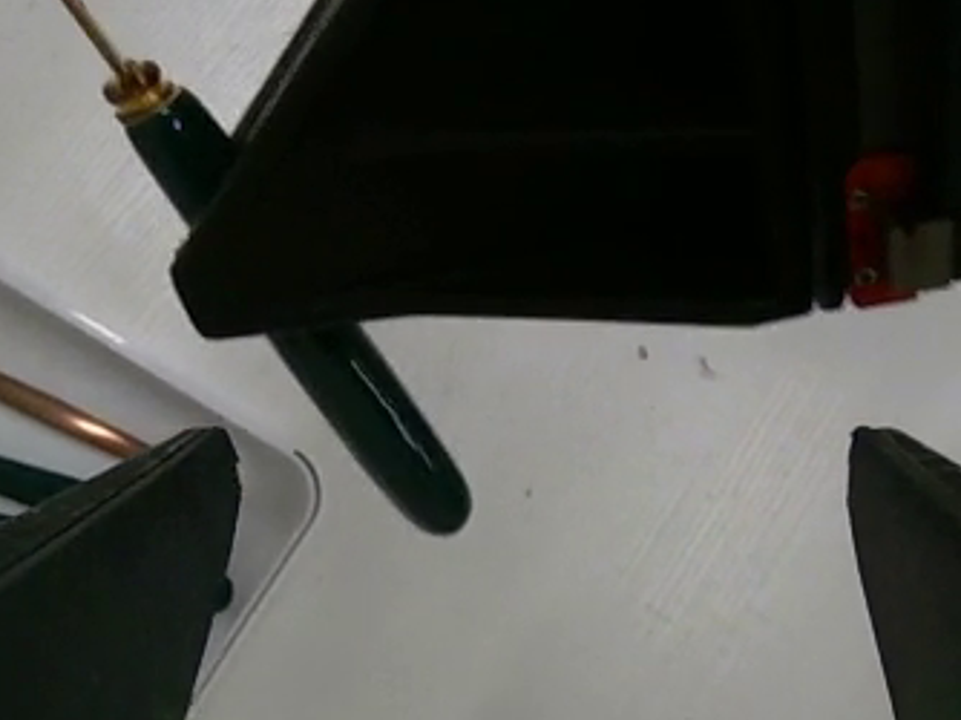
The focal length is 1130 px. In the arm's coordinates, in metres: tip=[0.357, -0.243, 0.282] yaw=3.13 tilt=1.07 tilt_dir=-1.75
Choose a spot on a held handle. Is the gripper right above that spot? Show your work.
Held handle: pixel (343, 404)
Spot straight below the gripper: (343, 485)
Error right in the picture ≈ -0.023 m
Error up in the picture ≈ 0.008 m
Picture right, in the arm's axes = (cos(yaw), sin(yaw)) = (cos(3.13), sin(3.13)) = (-1.000, 0.012)
Picture up, in the arm's axes = (-sin(yaw), cos(yaw)) = (-0.012, -1.000)
Move = error right × picture right + error up × picture up = -0.023 × (-1.000, 0.012) + 0.008 × (-0.012, -1.000) = (0.023, -0.008) m
Target = tip + move = (0.357, -0.243) + (0.023, -0.008) = (0.380, -0.251) m
Distance to move = √(0.023² + (-0.008)²) = 0.024 m
Lined up (within 0.02 m)? 0.024 ≥ 0.02, so no
